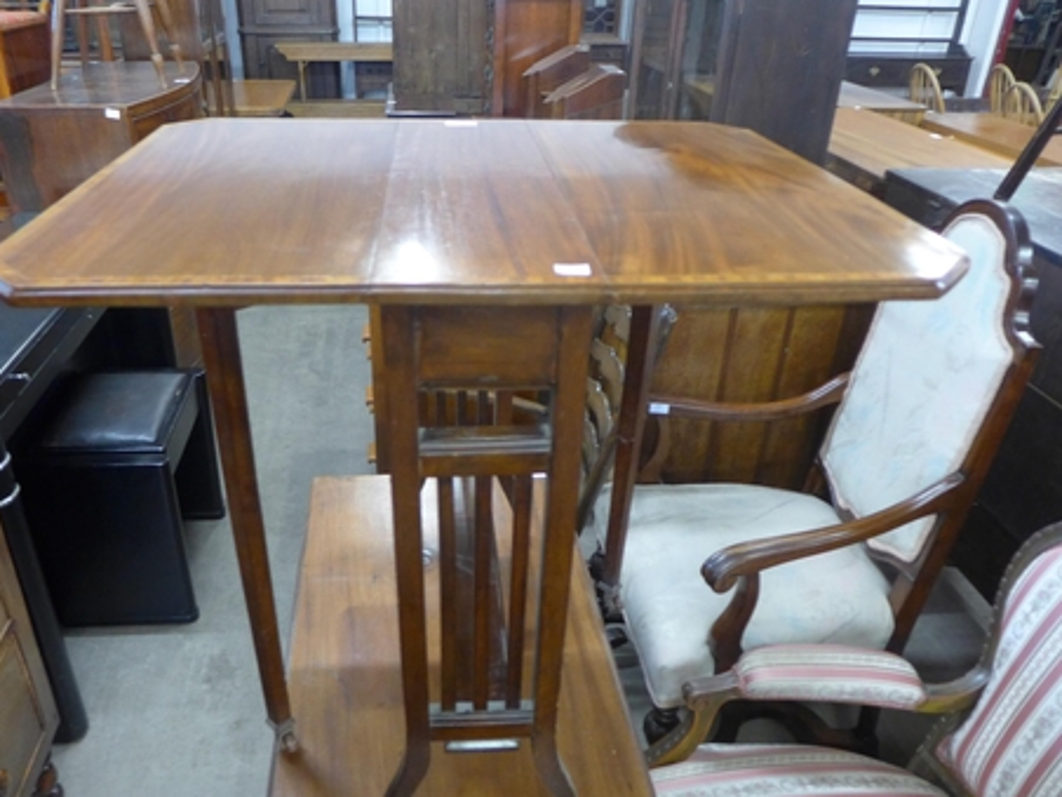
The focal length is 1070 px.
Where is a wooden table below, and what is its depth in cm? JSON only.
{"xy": [456, 784], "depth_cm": 129.0}
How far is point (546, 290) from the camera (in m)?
0.83
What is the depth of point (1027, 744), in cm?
123.6
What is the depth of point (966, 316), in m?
1.49
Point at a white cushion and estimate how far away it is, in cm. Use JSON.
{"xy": [922, 389], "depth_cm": 157.1}
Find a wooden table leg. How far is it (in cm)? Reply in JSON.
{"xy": [485, 471], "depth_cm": 97.8}
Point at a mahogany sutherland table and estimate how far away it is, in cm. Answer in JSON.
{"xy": [461, 332], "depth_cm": 90.0}
